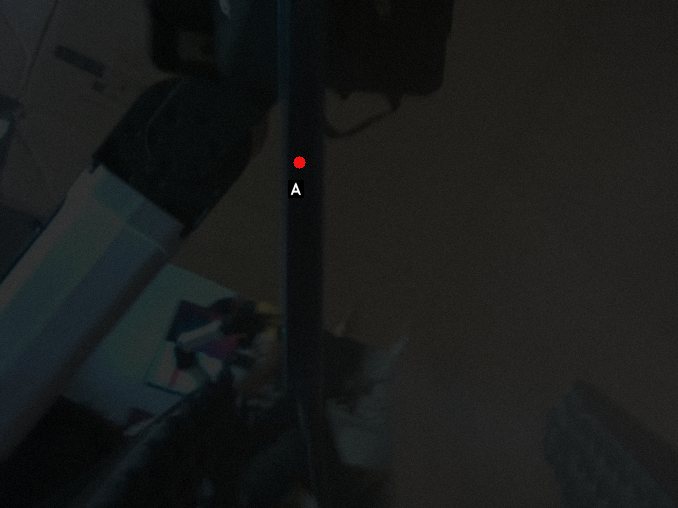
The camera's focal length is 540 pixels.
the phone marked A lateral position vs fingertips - 2.0 cm to the left.
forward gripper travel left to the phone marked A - 1.8 cm.
